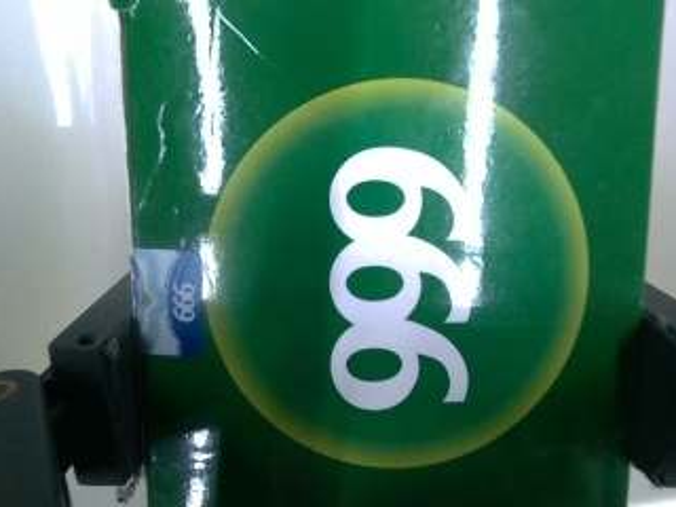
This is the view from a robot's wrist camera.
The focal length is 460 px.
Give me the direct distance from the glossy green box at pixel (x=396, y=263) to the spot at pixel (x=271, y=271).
1.9 centimetres
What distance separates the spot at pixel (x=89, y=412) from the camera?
6.7 centimetres
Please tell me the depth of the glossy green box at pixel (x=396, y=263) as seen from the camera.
7.1 centimetres
